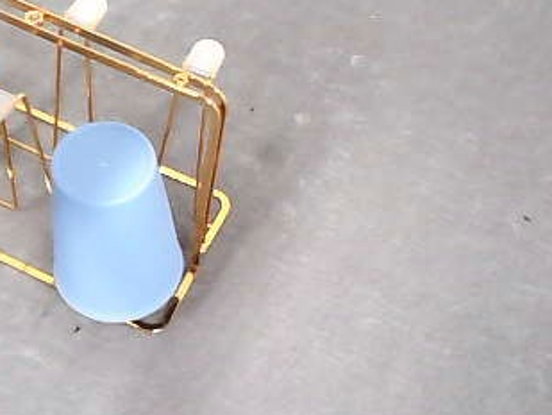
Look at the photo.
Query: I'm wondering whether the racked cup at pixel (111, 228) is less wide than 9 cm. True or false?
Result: true
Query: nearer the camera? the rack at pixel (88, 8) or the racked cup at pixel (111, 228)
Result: the racked cup
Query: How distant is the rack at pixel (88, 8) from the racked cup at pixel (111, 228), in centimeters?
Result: roughly 16.3 cm
